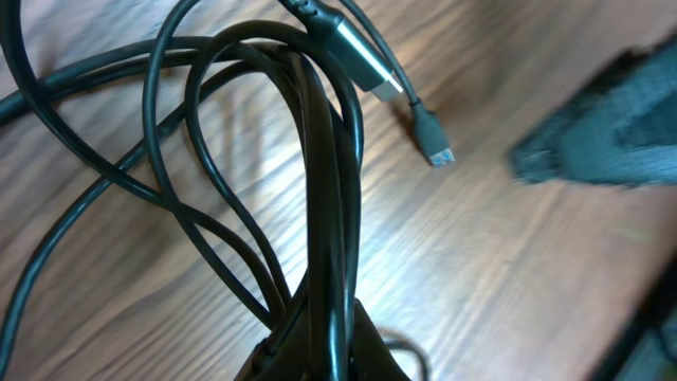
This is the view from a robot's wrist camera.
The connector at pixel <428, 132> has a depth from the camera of 0.194 m.
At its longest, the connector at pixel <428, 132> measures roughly 0.041 m.
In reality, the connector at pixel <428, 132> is 0.017 m wide.
